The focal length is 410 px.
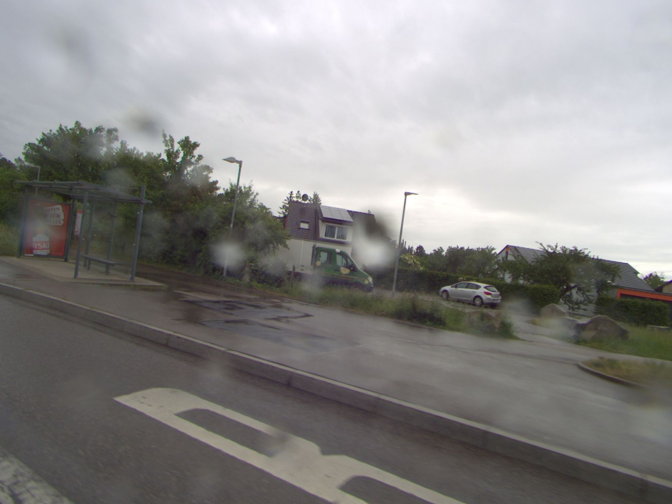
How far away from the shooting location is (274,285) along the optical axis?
14.7m

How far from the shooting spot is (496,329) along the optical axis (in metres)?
10.8

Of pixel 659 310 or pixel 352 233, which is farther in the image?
pixel 352 233

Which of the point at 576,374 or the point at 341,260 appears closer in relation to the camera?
the point at 576,374

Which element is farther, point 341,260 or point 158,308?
point 341,260

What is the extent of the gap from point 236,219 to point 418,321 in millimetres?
8842

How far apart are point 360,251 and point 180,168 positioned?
22.6m

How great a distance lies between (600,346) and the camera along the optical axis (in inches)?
451

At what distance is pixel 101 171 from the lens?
32.1 metres

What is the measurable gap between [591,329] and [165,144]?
18655 mm

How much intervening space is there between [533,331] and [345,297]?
7.51 meters

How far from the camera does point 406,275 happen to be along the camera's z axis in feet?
108

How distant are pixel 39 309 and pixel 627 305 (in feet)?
104

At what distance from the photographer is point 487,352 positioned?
24.8 ft

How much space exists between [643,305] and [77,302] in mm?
32542

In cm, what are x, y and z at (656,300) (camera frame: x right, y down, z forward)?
(2541, 372, 3320)

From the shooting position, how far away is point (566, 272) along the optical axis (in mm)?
30582

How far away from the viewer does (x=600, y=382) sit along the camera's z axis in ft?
19.8

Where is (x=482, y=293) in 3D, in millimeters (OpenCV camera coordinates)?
(9351, 2560, 26623)

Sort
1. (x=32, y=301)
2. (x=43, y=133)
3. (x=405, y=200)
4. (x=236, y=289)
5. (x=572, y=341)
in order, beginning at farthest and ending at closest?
(x=43, y=133) > (x=405, y=200) > (x=236, y=289) > (x=572, y=341) > (x=32, y=301)

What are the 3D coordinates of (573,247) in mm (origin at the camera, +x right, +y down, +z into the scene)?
(17699, -293, 31297)

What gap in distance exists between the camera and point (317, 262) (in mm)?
21002

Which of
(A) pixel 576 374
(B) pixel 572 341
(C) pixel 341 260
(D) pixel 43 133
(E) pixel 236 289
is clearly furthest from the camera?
(D) pixel 43 133
